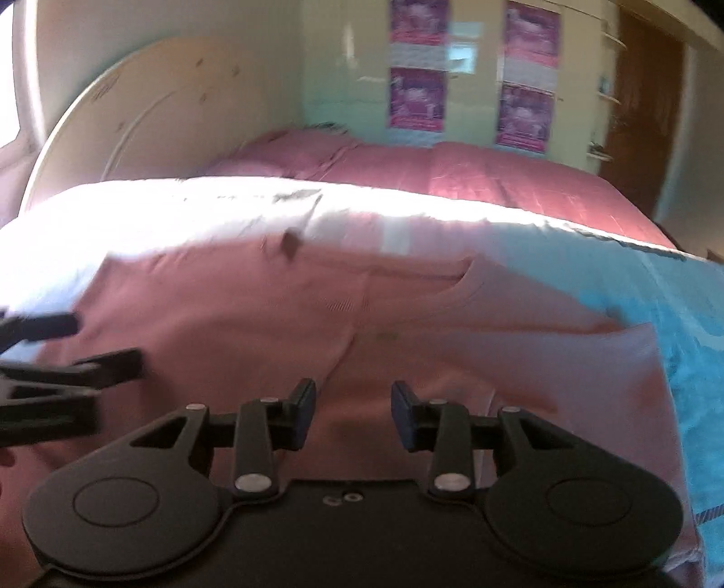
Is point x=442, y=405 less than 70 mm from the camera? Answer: no
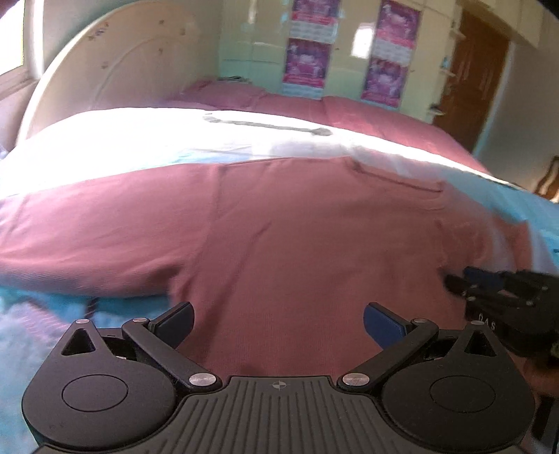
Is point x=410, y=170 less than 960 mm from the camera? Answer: yes
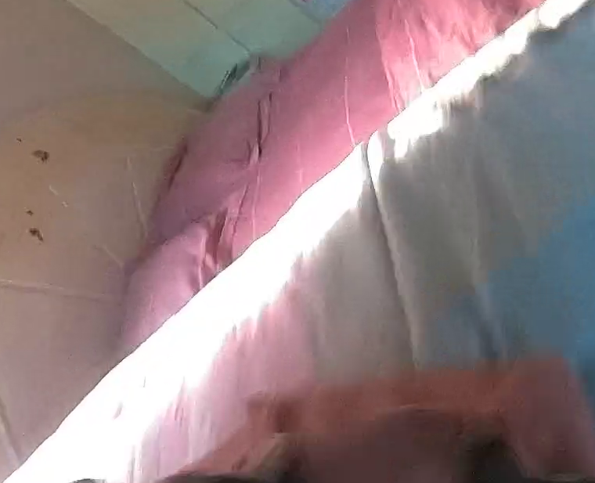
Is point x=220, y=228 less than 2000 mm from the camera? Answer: yes
